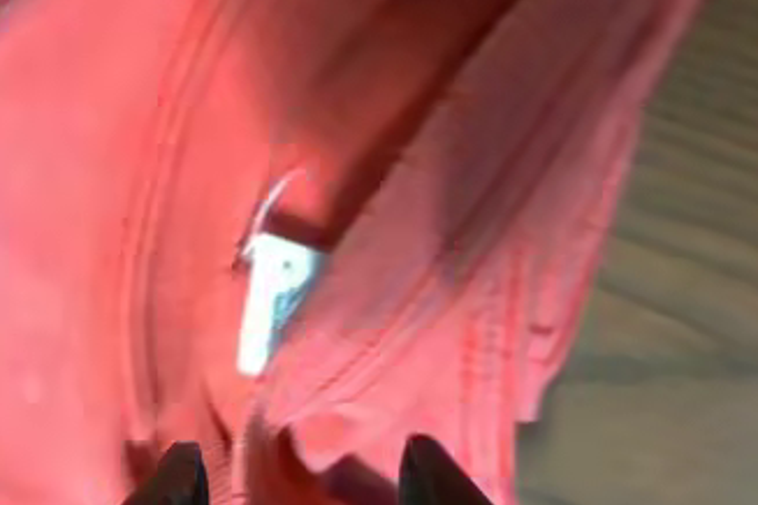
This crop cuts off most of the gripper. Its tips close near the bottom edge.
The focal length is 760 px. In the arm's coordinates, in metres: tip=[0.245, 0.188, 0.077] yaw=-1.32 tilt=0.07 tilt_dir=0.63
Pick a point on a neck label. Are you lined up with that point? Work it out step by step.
Neck label: pixel (267, 302)
Going straight down, the gripper lands at: (310, 260)
Error right in the picture ~ -0.009 m
Error up in the picture ~ -0.011 m
Picture right, in the arm's axes = (cos(yaw), sin(yaw)) = (cos(-1.32), sin(-1.32)) = (0.248, -0.969)
Picture up, in the arm's axes = (-sin(yaw), cos(yaw)) = (0.969, 0.248)
Move = error right * picture right + error up * picture up = -0.009 * (0.248, -0.969) + (-0.011) * (0.969, 0.248) = (-0.013, 0.006) m
Goal = tip + move = (0.245, 0.188) + (-0.013, 0.006) = (0.232, 0.194) m
Length of the move = sqrt((-0.013)**2 + 0.006**2) = 0.014 m
Lined up (within 0.02 m)? 0.014 < 0.02, so yes
